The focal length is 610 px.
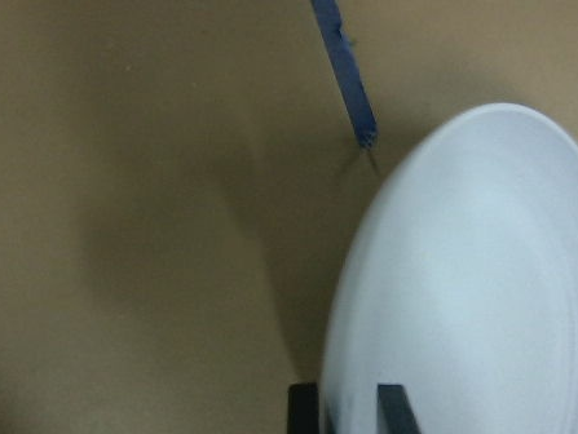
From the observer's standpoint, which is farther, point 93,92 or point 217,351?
point 217,351

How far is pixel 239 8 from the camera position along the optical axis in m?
0.212

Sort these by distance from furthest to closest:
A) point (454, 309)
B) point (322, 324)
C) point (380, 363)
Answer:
point (322, 324) > point (454, 309) > point (380, 363)

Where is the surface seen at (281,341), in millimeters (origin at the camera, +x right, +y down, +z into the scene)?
(-3, 48, 236)

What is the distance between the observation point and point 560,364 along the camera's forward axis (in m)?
0.254

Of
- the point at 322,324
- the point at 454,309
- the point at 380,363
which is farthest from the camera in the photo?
the point at 322,324

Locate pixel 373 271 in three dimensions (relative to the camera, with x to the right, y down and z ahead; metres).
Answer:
(0.027, 0.018, 0.192)

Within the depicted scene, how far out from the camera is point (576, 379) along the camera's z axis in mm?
257

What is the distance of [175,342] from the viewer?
0.222 meters

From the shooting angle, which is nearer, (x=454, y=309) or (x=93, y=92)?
(x=93, y=92)

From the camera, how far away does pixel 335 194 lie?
0.234m

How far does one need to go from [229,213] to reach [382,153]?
66mm

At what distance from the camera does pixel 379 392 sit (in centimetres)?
14.5

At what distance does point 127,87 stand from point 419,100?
113 millimetres

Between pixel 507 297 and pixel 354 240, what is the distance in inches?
2.53

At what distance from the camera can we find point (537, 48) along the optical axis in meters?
0.256

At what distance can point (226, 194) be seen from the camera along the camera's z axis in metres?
0.220

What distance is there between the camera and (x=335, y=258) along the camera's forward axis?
0.239 metres

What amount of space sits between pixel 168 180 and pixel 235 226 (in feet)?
0.098

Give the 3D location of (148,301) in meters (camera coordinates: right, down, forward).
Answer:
(-0.050, 0.030, 0.216)

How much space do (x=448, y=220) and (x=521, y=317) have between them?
6.1 cm

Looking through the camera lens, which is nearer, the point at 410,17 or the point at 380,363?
the point at 380,363

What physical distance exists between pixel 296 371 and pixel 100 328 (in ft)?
0.252
